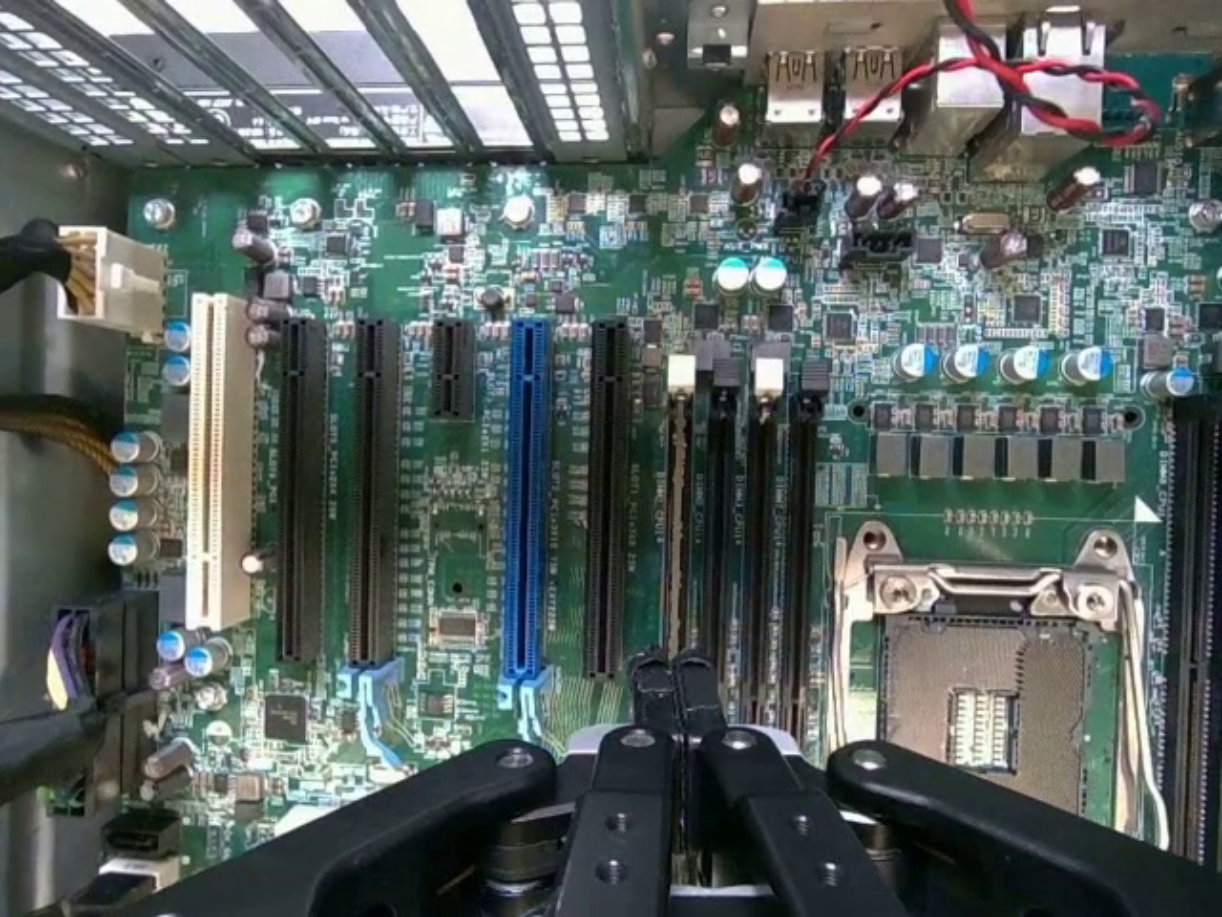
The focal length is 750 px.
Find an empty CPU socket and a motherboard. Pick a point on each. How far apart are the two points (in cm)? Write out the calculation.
Empty CPU socket: at (984, 698), depth: about 18.7 cm
Motherboard: at (459, 554), depth: about 20.0 cm
Gap across the image: about 13.8 cm
Depth gap = 20.0 - 18.7 = 1.3 cm
Straight-line distance = sqrt(gap across the image^2 + depth gap^2) = sqrt(13.8^2 + 1.3^2) = 13.9 cm
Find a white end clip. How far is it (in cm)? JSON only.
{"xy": [680, 375], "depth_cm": 17.5}
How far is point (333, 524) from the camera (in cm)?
20.2
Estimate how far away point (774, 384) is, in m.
0.173
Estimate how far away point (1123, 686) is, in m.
0.185
